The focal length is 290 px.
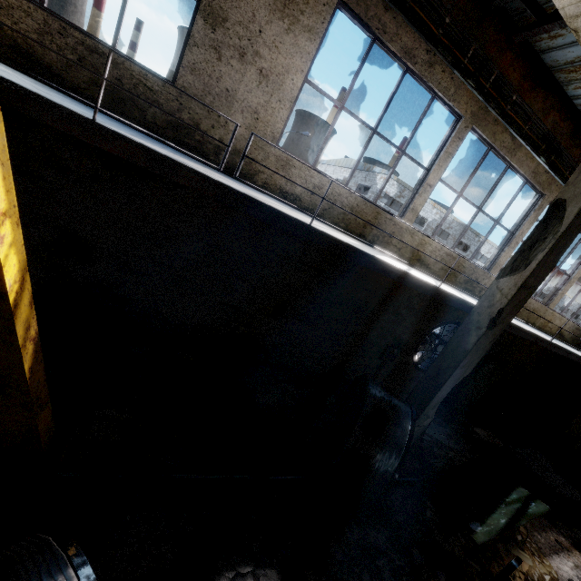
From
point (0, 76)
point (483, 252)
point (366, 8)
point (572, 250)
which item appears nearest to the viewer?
point (0, 76)

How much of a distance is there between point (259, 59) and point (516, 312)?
657 centimetres

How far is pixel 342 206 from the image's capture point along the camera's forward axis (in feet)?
22.3

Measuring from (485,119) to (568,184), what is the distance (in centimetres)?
297

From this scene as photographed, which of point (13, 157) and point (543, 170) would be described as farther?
point (543, 170)

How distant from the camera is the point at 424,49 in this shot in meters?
5.84

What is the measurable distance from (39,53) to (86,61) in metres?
0.60

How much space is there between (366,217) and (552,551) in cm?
882

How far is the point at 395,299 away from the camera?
28.1 feet

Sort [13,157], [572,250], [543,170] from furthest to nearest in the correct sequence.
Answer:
[572,250] → [543,170] → [13,157]

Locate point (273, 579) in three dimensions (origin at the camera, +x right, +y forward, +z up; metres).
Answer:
(-0.20, 3.43, -3.42)

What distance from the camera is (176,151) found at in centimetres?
514

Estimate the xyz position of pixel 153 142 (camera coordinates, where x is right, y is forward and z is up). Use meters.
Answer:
(-1.97, 4.20, 2.13)

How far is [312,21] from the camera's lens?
5.11 m

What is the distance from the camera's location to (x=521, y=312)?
10719 mm

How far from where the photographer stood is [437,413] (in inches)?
405

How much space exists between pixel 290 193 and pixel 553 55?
6611 mm

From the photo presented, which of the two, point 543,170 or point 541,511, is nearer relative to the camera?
point 541,511

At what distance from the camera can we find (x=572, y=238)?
499cm

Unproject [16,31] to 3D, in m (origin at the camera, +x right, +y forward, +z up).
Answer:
(-2.38, 2.53, 2.25)

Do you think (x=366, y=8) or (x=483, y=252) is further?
(x=483, y=252)

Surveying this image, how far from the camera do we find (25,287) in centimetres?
226

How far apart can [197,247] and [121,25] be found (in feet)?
12.0
